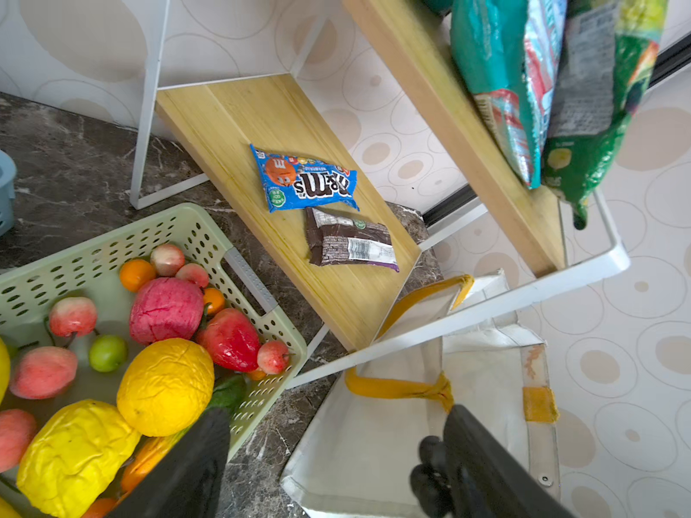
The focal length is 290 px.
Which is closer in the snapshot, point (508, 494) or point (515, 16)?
point (508, 494)

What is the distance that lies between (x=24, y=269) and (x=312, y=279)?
218mm

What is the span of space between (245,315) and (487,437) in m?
0.315

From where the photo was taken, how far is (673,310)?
0.512 metres

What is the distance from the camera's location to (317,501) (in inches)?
12.21

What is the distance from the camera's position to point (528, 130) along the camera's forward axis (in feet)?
0.522

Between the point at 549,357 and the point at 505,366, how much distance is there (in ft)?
0.973

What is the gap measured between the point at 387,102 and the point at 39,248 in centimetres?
49.1

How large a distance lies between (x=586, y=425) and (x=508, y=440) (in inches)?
13.41

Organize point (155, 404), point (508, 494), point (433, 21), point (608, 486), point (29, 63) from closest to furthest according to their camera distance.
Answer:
point (508, 494) → point (433, 21) → point (155, 404) → point (29, 63) → point (608, 486)

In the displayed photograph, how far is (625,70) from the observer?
0.141 m

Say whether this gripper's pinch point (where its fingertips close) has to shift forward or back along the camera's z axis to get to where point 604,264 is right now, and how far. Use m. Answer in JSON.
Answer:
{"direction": "forward", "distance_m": 0.050}

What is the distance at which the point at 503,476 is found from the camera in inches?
2.57

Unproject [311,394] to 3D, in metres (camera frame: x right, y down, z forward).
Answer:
(-0.048, 0.176, 0.400)

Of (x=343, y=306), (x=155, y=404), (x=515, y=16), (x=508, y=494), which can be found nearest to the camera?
(x=508, y=494)

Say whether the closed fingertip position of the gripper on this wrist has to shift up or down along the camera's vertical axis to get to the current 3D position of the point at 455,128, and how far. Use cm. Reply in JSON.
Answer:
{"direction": "up", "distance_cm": 11.2}

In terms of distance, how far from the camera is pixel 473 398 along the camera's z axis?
442 mm

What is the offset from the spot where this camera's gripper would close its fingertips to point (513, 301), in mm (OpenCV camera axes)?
(103, -28, 80)

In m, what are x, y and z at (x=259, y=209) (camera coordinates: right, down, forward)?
(-0.080, -0.043, 0.265)

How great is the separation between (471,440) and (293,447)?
345 millimetres

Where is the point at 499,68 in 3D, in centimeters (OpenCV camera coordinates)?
(7.9, -9.1, 15.1)

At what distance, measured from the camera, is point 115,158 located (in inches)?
14.10

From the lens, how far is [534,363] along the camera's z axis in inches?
16.05

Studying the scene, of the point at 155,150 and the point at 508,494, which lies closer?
the point at 508,494

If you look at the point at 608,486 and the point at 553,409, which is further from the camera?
the point at 608,486

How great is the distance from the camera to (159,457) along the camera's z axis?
9.43 inches

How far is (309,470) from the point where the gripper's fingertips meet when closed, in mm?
318
